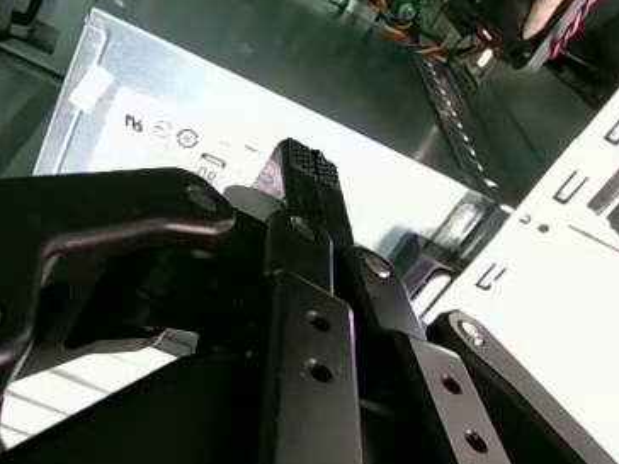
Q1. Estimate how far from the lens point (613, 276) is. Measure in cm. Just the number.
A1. 44.2

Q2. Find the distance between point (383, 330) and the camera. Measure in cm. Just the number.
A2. 10.6

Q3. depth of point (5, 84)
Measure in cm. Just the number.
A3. 31.8

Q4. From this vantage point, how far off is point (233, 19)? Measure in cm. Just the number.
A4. 23.6

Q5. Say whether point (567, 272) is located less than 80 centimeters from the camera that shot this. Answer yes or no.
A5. Yes

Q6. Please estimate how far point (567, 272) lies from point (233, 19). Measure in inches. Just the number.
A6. 11.7

